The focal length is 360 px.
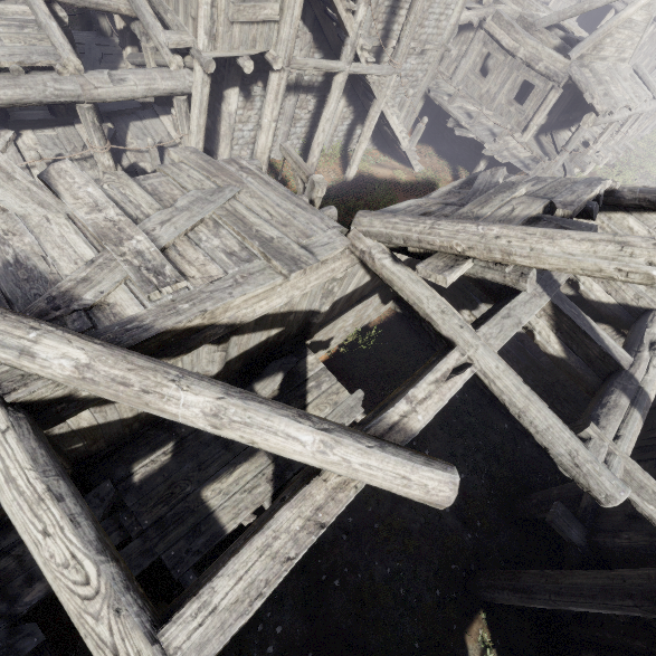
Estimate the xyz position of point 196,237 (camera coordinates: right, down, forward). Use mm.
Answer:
(-1718, -1174, 4618)

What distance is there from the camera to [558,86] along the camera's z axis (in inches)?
628

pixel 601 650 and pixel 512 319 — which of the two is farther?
pixel 601 650

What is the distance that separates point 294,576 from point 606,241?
806cm

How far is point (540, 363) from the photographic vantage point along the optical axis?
31.3 ft

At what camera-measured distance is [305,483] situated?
133 inches

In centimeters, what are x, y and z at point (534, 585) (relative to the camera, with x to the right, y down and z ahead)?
(381, 475, 666)

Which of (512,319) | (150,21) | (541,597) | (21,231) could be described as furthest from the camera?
(150,21)

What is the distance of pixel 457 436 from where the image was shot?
34.1 feet

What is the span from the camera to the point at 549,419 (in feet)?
14.9

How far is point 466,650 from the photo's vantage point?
7.64 meters

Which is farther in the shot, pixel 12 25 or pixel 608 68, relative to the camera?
pixel 608 68

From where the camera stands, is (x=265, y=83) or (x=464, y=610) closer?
(x=464, y=610)

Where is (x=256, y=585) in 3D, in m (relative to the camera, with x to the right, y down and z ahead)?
(-0.56, 2.00, 2.75)

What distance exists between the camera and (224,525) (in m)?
5.43

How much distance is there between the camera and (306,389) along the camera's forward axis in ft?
23.5

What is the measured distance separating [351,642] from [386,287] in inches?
310

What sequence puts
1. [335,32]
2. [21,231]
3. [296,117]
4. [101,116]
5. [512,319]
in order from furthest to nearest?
1. [296,117]
2. [335,32]
3. [101,116]
4. [512,319]
5. [21,231]

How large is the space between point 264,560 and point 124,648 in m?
1.02

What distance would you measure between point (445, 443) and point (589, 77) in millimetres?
17676

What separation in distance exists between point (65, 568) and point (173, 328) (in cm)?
213

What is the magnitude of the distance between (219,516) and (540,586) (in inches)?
232

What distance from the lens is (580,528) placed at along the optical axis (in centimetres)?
670
